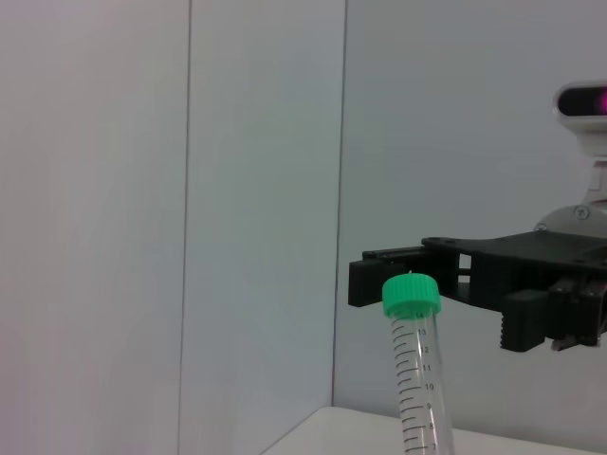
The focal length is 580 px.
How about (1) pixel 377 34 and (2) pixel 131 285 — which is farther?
(1) pixel 377 34

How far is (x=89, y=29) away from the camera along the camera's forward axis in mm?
427

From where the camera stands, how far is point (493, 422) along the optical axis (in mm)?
822

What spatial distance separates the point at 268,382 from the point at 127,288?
11.71 inches

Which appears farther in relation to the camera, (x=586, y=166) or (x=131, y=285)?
(x=586, y=166)

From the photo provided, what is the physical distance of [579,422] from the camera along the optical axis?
2.549ft

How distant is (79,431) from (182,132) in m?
0.267

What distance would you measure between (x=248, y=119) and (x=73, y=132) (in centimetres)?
25.7

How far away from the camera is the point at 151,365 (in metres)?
0.506

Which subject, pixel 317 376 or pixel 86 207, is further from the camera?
pixel 317 376

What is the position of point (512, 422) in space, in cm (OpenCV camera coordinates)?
(29.9, 26.8, 81.1)

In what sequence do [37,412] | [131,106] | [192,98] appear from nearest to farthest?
1. [37,412]
2. [131,106]
3. [192,98]

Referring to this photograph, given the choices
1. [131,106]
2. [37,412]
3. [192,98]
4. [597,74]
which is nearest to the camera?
[37,412]

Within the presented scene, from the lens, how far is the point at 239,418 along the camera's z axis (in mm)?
651

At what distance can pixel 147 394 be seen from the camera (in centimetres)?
50.3

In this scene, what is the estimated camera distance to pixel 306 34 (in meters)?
0.779

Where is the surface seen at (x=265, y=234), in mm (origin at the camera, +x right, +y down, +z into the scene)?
(-38, 6, 691)

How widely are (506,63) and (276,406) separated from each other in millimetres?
565

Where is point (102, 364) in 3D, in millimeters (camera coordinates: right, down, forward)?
(-151, 105, 452)

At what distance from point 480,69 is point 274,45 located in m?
0.320

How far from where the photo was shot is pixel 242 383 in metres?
0.655

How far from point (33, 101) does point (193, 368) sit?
0.960 ft

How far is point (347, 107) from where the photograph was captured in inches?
36.11
